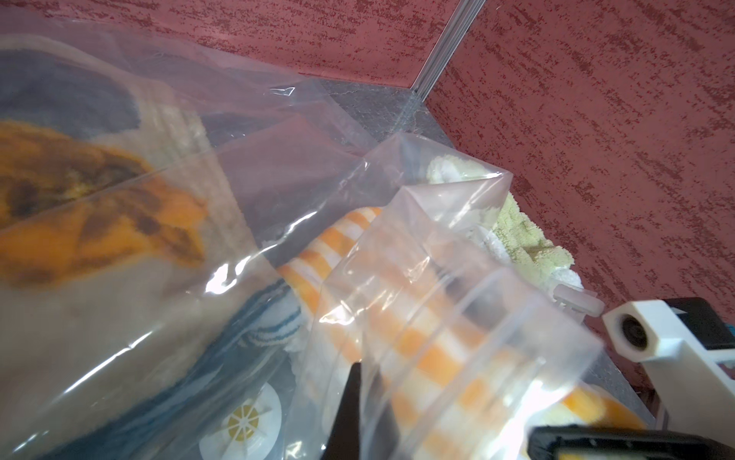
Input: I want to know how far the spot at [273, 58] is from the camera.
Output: about 17.2 inches
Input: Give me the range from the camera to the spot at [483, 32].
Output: about 21.3 inches
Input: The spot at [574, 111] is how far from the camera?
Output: about 17.8 inches
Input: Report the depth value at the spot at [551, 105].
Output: about 18.8 inches
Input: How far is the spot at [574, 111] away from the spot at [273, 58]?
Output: about 20.9 inches
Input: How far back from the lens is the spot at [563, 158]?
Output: about 18.8 inches
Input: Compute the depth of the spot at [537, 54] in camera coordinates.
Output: about 18.8 inches
